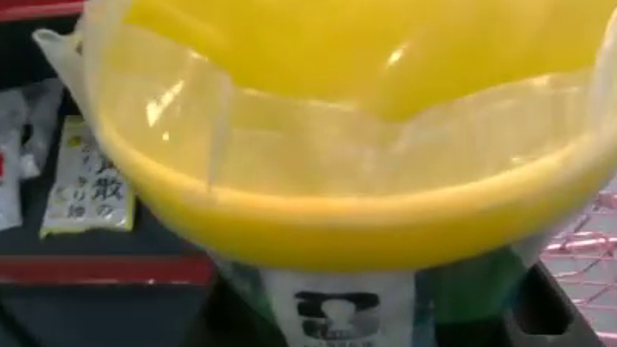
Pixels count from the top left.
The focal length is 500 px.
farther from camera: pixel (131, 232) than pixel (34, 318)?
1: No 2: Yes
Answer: 1
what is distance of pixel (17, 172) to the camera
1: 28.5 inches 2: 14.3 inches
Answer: 1
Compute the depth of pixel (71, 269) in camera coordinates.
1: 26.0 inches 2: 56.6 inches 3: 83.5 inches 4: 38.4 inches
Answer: 1
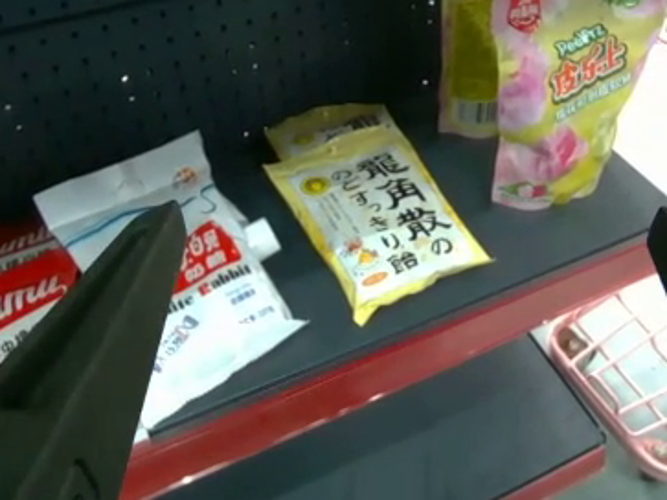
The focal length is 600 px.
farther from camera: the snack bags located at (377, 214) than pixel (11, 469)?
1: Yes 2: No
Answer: 1
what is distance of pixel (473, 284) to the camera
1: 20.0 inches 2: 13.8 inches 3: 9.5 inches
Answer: 1
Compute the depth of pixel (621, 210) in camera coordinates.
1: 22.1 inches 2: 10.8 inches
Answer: 1
